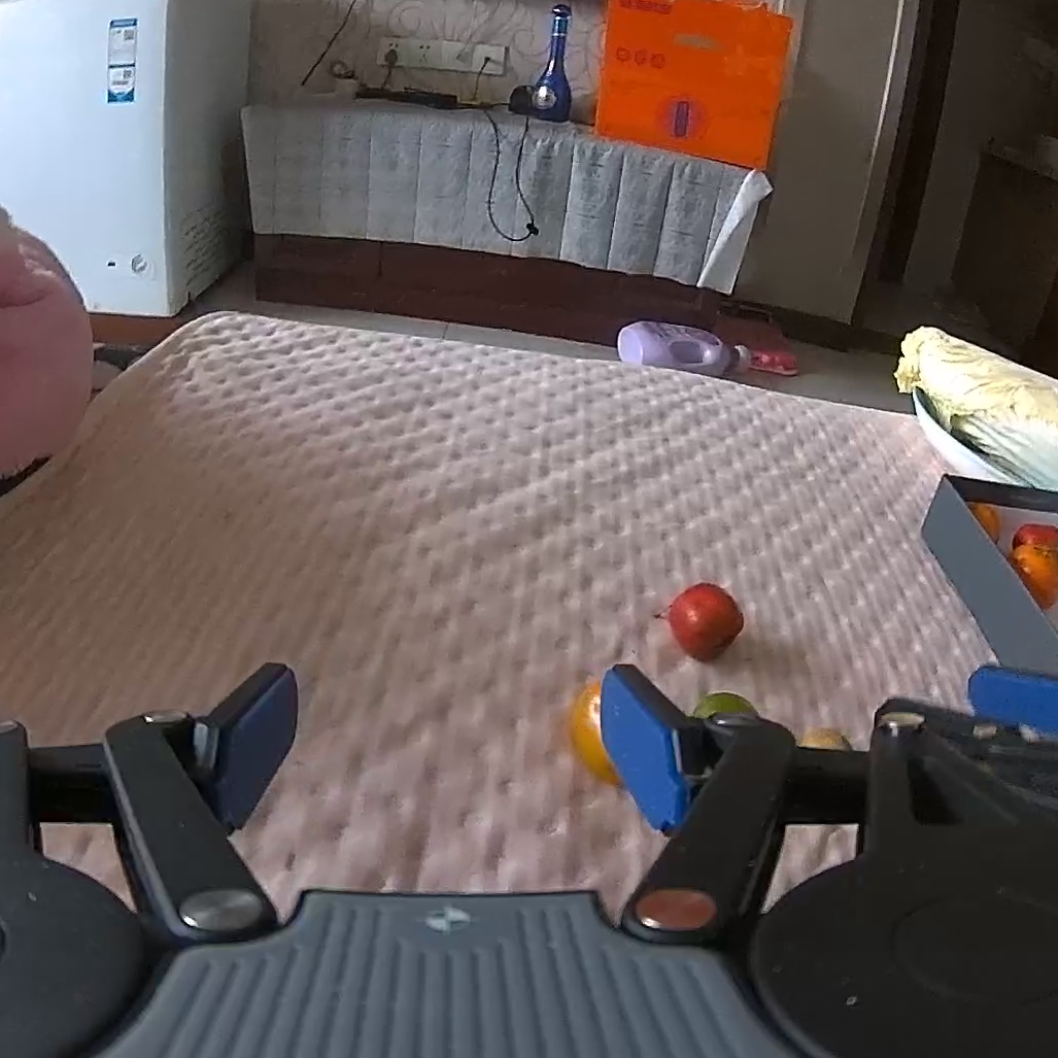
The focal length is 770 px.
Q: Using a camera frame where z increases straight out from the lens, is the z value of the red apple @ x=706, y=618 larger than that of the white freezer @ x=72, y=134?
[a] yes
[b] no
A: [b]
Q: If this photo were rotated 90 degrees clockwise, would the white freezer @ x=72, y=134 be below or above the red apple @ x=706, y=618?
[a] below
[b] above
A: [b]
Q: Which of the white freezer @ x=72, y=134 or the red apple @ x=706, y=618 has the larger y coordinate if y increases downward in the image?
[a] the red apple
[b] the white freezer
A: [a]
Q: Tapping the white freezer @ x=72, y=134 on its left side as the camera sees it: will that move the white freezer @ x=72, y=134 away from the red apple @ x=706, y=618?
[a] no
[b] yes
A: [a]
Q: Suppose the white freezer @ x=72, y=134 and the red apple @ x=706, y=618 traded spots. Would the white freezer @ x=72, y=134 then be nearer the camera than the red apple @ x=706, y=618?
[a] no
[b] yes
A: [b]
